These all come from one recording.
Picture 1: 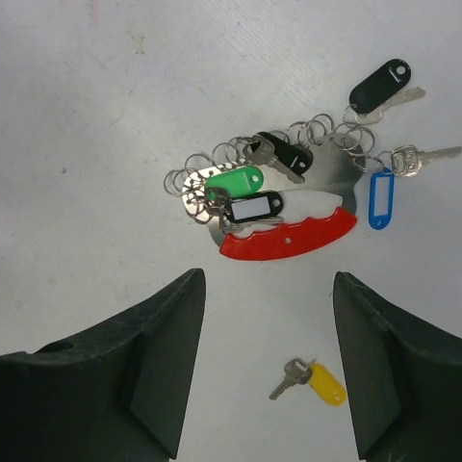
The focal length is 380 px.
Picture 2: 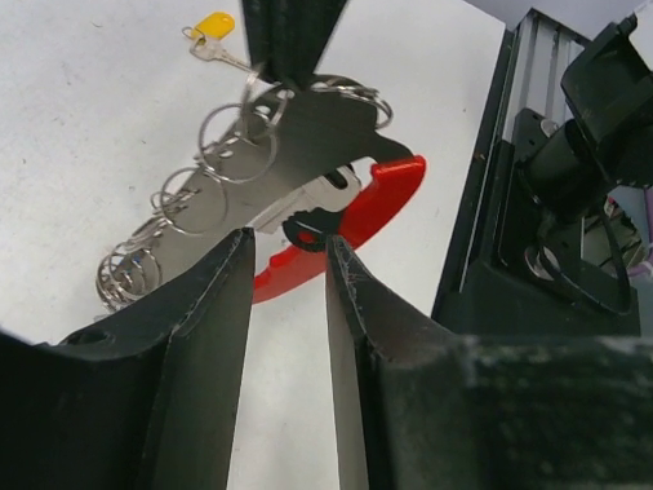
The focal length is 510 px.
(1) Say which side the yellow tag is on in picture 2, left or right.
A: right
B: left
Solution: B
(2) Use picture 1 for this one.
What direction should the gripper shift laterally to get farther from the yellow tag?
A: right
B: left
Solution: B
